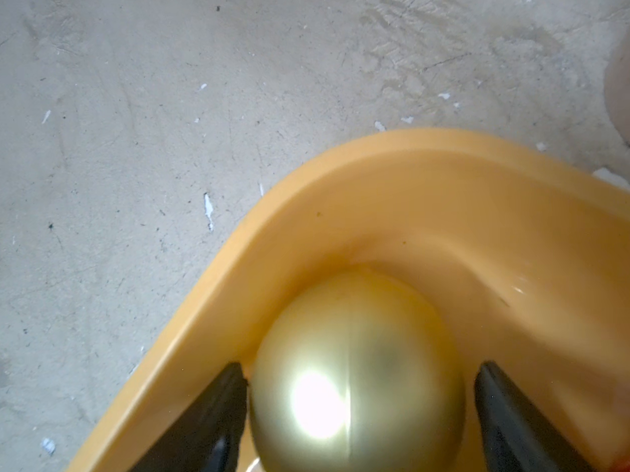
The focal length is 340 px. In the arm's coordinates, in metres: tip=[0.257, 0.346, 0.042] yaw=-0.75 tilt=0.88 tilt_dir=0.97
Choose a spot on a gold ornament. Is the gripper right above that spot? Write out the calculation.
Gold ornament: at (357, 410)
Going straight down, the gripper lands at: (360, 382)
Error right in the image ≈ 0.003 m
Error up in the image ≈ -0.004 m
Image right, in the arm's axes = (cos(yaw), sin(yaw)) = (cos(-0.75), sin(-0.75)) = (0.732, -0.682)
Image up, in the arm's axes = (-sin(yaw), cos(yaw)) = (0.682, 0.732)
Move = error right × image right + error up × image up = 0.003 × (0.732, -0.682) + (-0.004) × (0.682, 0.732) = (-0.001, -0.005) m
New position = tip + move = (0.257, 0.346) + (-0.001, -0.005) = (0.256, 0.341) m
Distance to move = √((-0.001)² + (-0.005)²) = 0.005 m
Lined up (within 0.02 m)? 0.005 < 0.02, so yes
